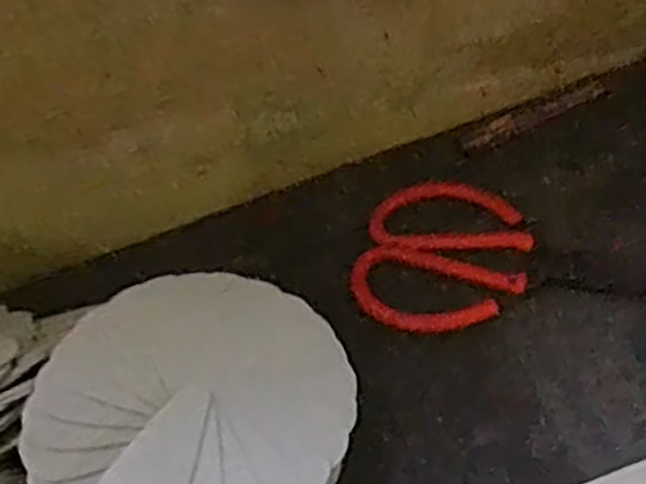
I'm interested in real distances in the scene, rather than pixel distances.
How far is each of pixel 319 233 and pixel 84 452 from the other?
0.17 meters

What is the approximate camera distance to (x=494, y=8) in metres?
0.47

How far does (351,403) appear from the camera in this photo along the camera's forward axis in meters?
0.38

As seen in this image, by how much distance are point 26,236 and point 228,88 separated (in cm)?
12.6

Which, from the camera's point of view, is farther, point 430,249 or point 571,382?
point 430,249

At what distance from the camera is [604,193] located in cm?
45.6

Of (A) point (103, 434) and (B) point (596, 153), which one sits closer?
(A) point (103, 434)

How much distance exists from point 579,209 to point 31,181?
28.6cm

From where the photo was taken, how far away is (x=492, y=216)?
0.46m

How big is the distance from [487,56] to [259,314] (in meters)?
0.21

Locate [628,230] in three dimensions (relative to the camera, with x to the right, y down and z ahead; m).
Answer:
(0.171, -0.007, 0.436)

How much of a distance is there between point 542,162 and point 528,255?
75mm

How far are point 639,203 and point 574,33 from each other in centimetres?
12.1

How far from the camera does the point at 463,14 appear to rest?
466mm

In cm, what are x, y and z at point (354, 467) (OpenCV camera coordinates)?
(1.6, 10.7, 39.4)

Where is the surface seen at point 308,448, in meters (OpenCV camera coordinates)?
(-0.004, 0.090, 0.367)

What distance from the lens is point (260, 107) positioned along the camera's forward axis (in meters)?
0.48

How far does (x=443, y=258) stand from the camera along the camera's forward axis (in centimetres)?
45.0

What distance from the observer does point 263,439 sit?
36.7 centimetres

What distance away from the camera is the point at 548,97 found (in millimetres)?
517
